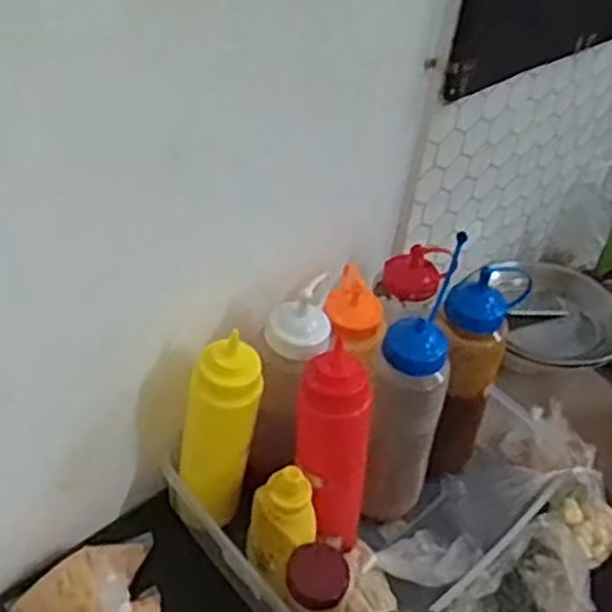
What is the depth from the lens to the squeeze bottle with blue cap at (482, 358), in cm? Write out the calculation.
Edges: (506, 264), (431, 478)
True span parallel to the image plane ≈ 23.7 cm
Span in the image = √((506 - 431)² + (478 - 264)²) = 227 px
Focal length ≈ 810 px
Distance from the camera = focal length × true span / span in the image = 810 × 23.7 / 227 = 84.6 cm
